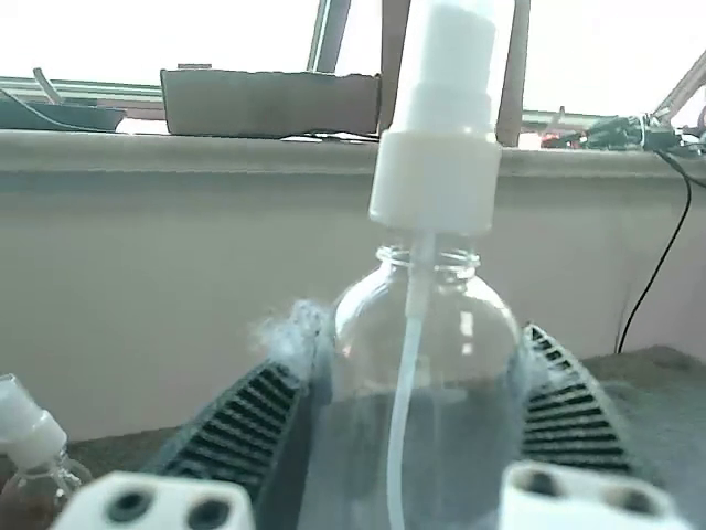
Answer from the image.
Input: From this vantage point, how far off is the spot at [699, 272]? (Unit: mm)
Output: Roughly 699 millimetres.
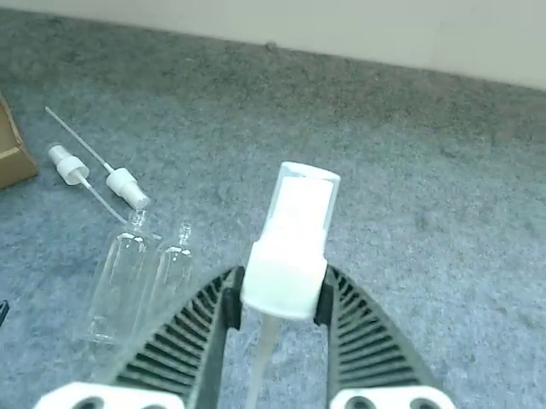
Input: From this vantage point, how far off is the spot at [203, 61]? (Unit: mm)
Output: Roughly 461 millimetres.
